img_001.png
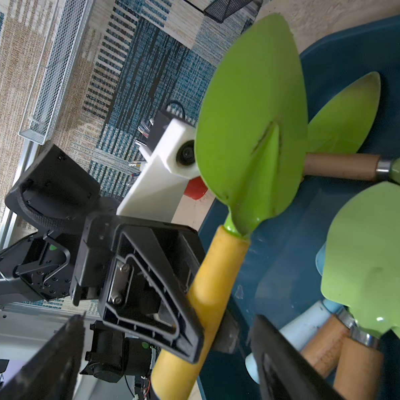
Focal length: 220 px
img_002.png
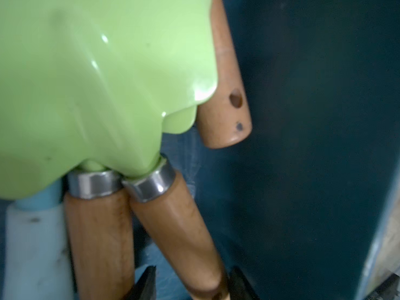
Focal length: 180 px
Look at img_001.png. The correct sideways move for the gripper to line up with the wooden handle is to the right.
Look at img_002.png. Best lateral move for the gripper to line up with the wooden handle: left.
